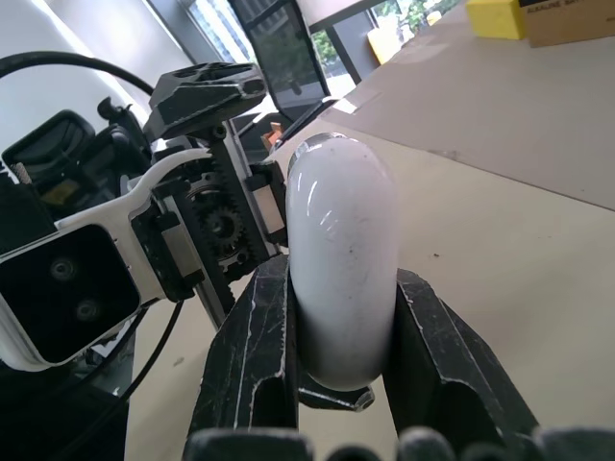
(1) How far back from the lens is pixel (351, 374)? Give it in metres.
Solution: 0.071 metres
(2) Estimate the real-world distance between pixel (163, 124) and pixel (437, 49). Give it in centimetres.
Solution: 55.2 centimetres
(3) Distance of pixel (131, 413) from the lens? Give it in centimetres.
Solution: 33.7 centimetres
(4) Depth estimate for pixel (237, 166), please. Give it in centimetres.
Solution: 14.3 centimetres
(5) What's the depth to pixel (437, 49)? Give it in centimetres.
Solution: 56.2 centimetres
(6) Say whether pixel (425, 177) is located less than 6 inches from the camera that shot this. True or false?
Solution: false
